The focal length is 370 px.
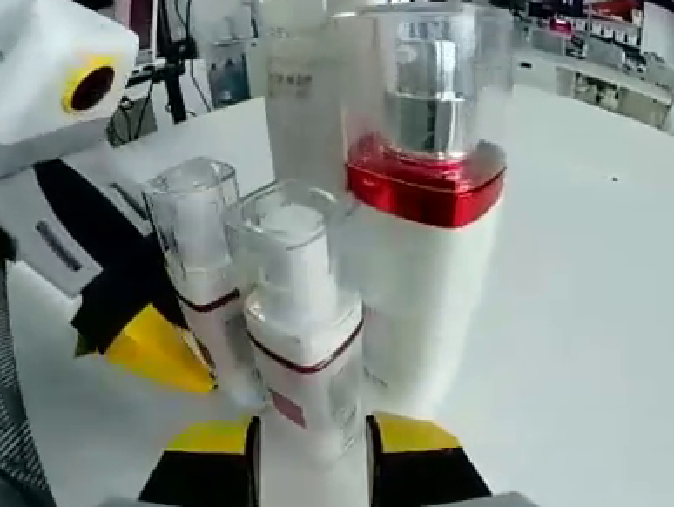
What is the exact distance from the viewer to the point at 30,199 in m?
0.110

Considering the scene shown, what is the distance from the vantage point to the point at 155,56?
1.802 feet

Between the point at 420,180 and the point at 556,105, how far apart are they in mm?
850

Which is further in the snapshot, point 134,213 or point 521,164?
point 521,164

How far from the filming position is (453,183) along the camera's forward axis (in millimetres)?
84

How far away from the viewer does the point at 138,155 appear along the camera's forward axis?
509 millimetres

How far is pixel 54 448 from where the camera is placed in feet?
0.449

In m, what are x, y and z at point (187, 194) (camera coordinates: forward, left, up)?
(0.097, 0.042, 0.017)

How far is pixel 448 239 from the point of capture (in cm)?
9.2

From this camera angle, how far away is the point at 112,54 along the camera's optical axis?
0.365 ft

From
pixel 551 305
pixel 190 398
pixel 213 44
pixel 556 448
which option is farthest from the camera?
pixel 213 44

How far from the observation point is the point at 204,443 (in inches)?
3.32

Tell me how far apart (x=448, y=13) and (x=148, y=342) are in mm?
148

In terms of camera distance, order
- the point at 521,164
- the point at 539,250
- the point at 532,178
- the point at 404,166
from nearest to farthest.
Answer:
the point at 404,166 < the point at 539,250 < the point at 532,178 < the point at 521,164

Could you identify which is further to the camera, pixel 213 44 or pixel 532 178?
pixel 213 44

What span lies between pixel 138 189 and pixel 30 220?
0.069 meters

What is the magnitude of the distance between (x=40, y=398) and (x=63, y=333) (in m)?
0.059

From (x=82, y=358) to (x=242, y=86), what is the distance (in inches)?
160.92

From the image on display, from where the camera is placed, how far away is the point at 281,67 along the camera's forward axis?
0.110 metres

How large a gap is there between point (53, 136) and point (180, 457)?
0.424ft

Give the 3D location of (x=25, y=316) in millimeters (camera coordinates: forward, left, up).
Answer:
(222, 259, -53)

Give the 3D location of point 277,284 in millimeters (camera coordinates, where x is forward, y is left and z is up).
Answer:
(86, 14, -7)

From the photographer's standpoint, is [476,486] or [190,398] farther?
[190,398]
